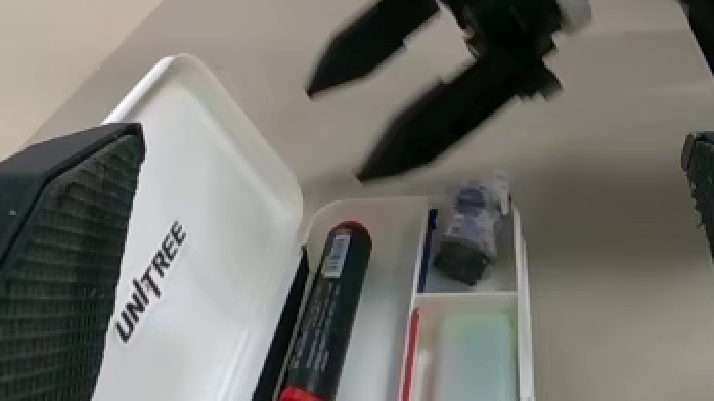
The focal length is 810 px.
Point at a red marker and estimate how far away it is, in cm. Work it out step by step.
Pixel: (314, 359)
Edges: (289, 362), (339, 376)
Size in pixels = sqrt((339 - 289)^2 + (376 - 362)^2) = 52 px
True size: about 1.6 cm
Depth = focal length * true size / size in pixels = 810 * 1.6 / 52 = 24.9 cm
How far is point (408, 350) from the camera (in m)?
0.259
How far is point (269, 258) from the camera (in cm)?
30.4
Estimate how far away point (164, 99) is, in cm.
27.7
